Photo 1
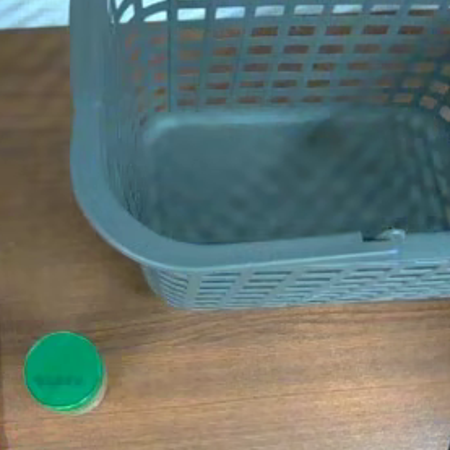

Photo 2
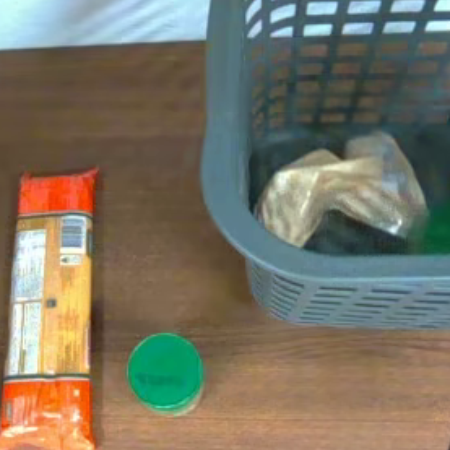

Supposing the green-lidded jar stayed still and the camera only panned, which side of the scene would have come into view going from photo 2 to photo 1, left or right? right
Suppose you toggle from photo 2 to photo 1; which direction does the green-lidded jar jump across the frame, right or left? left
